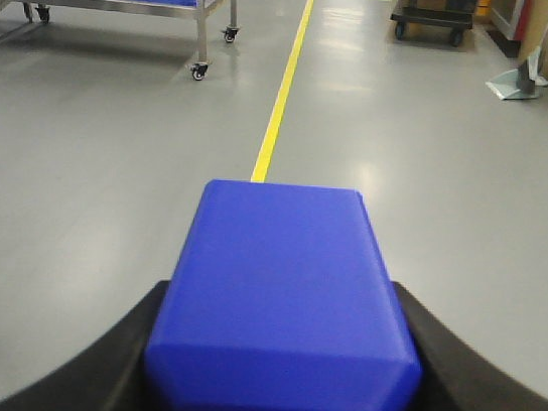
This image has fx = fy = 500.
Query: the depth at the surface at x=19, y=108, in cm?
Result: 246.0
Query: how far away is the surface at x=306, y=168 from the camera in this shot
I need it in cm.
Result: 212.4
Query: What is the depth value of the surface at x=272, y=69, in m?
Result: 3.058
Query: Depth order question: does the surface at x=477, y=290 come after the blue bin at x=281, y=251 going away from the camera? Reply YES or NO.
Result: YES
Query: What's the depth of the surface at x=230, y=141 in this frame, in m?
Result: 2.288
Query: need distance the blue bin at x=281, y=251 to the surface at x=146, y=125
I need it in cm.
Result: 236.6
